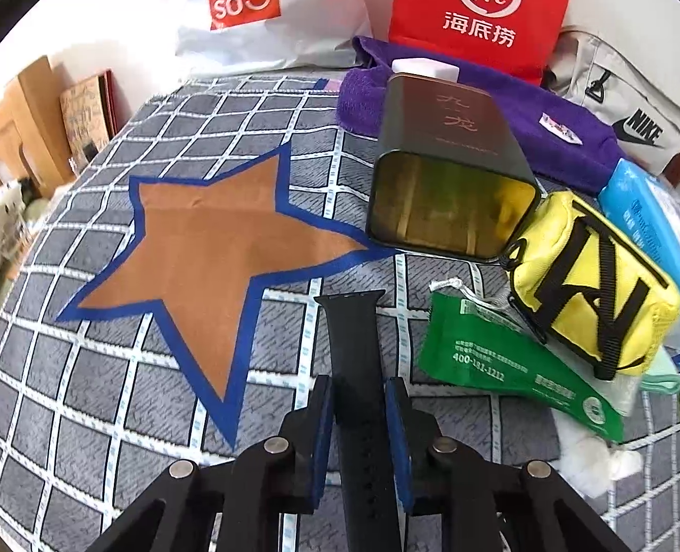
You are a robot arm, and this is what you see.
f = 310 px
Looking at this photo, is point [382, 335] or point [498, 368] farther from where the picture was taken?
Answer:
Point [382, 335].
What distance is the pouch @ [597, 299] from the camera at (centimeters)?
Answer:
11.3 centimetres.
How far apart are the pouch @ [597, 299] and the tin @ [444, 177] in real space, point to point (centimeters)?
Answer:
9.5 centimetres.
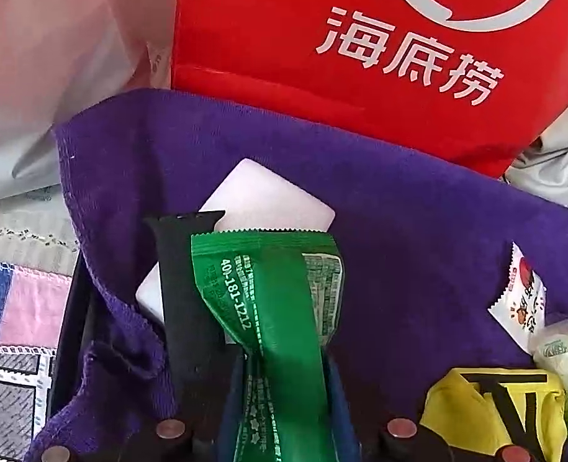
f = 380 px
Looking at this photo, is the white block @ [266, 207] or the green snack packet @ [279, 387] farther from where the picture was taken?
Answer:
The white block.
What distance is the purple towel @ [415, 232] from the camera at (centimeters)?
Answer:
21.6 centimetres.
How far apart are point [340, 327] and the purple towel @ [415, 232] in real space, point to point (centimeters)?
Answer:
7.9 centimetres.
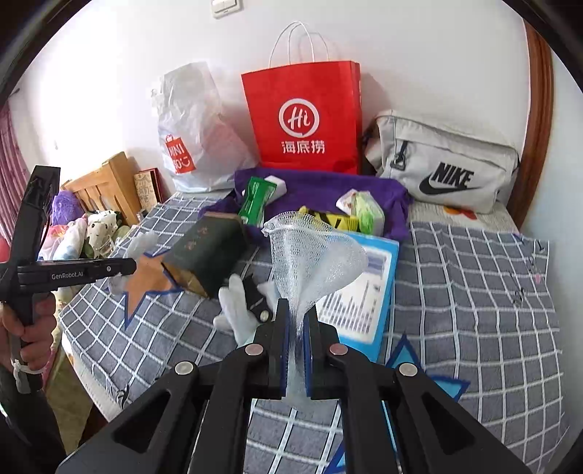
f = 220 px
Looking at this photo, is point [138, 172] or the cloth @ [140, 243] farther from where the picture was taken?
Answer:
Point [138, 172].
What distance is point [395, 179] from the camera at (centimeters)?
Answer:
41.0 centimetres.
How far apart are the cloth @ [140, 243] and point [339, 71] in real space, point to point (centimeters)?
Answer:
42.0 centimetres.
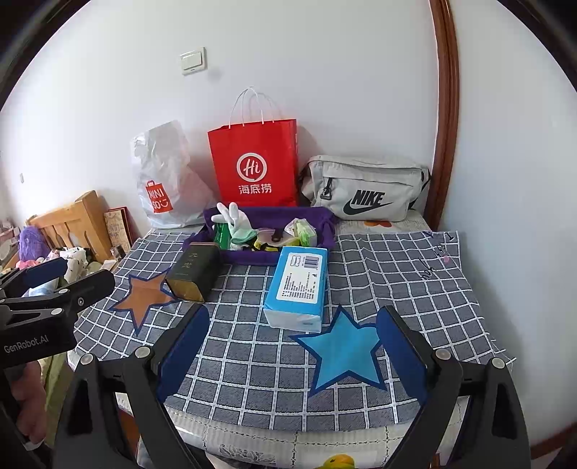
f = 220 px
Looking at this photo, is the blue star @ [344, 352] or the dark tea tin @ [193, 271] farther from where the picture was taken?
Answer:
The dark tea tin.
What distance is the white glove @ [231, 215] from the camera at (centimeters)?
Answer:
51.9 centimetres.
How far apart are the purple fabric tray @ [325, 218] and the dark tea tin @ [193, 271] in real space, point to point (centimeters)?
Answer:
34.4 centimetres.
